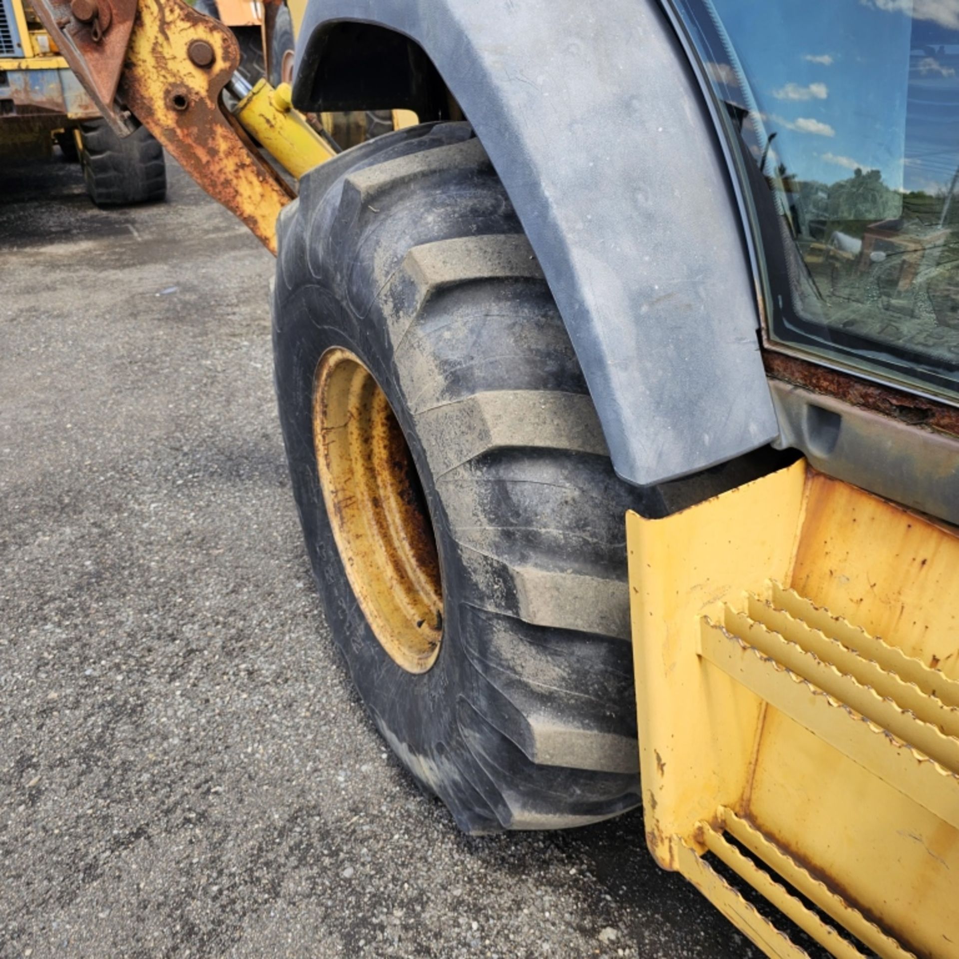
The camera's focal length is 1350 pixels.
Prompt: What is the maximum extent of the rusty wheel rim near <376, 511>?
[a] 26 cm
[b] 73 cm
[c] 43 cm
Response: [b]

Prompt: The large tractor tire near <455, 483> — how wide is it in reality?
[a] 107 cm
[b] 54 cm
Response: [b]

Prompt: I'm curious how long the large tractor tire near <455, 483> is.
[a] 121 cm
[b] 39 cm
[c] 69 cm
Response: [a]

